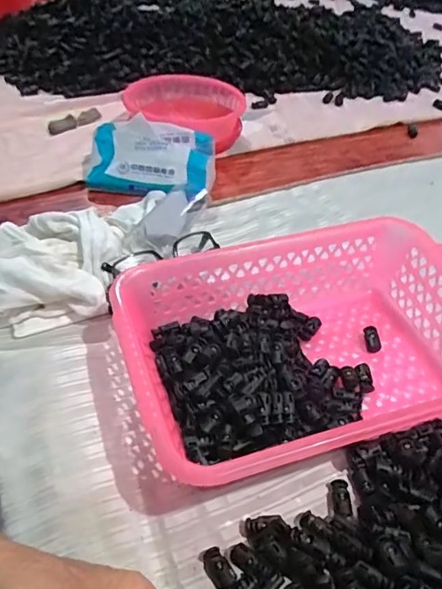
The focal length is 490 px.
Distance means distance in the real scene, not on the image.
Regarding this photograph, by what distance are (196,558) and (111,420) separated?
132 mm

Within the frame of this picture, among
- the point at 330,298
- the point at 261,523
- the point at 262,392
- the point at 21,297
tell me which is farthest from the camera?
the point at 330,298

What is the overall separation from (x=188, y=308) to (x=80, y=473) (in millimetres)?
179

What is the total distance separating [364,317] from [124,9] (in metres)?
0.837

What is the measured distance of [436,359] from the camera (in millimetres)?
455

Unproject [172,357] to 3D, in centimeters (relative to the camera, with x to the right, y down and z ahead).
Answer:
(-4.1, 5.4, 41.4)

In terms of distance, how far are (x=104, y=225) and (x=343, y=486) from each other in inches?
13.49

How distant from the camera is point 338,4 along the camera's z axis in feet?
5.621

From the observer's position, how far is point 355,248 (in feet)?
1.650

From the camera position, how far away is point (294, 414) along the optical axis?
38.1cm

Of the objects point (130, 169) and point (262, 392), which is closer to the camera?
point (262, 392)

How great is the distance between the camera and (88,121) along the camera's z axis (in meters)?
0.823

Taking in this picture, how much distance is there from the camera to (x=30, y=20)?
3.379ft

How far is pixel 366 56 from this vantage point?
977mm

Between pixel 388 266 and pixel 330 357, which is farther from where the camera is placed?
pixel 388 266

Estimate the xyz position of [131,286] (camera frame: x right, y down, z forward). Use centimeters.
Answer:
(-7.8, -0.5, 43.7)

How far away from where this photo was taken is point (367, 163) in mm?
765

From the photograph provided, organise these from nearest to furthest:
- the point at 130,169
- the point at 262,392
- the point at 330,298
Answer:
1. the point at 262,392
2. the point at 330,298
3. the point at 130,169

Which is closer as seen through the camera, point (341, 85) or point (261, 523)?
point (261, 523)

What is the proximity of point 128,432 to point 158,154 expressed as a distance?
38.1 centimetres

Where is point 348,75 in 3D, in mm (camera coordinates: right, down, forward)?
(232, -392, 967)

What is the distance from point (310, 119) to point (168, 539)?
2.389ft

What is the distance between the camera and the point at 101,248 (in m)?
0.503
